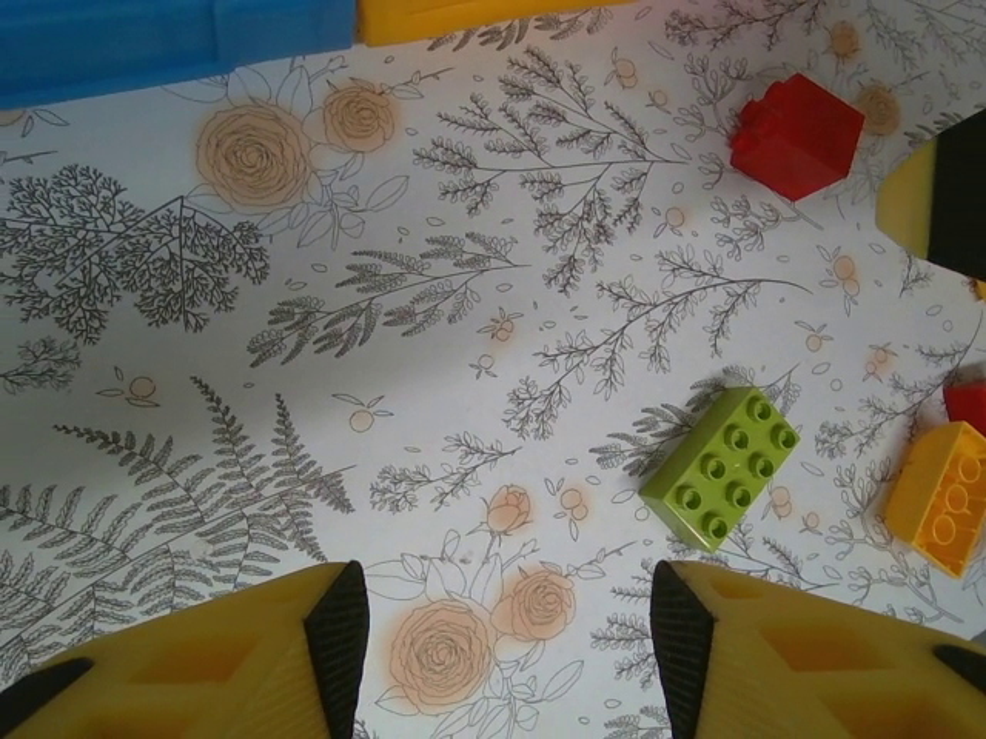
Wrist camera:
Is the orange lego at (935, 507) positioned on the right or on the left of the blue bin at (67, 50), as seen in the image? Right.
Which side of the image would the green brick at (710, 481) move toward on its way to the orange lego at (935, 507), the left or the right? Right.
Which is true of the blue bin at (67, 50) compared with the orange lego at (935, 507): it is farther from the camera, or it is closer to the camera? Closer.
